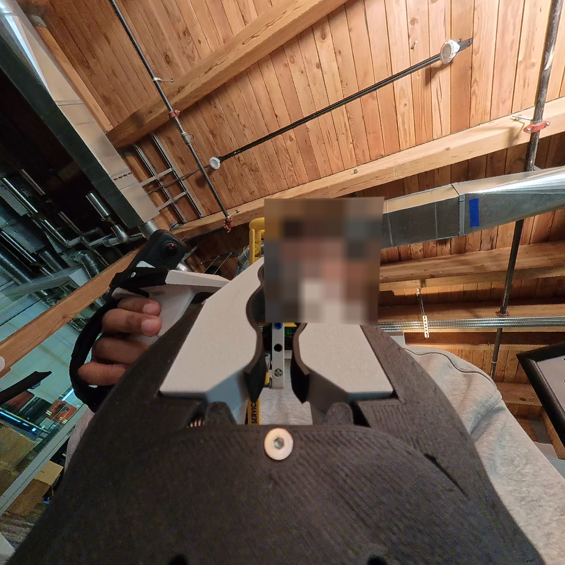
If you stretched a string from pixel (29, 34) straight to pixel (441, 235), how long would it be in m? Just the number. Answer: 3.60
Which object, pixel (224, 147) or pixel (441, 235), has more distance to the camera? Answer: pixel (224, 147)
Camera distance of pixel (178, 192) in m? Just the number. Answer: 3.23
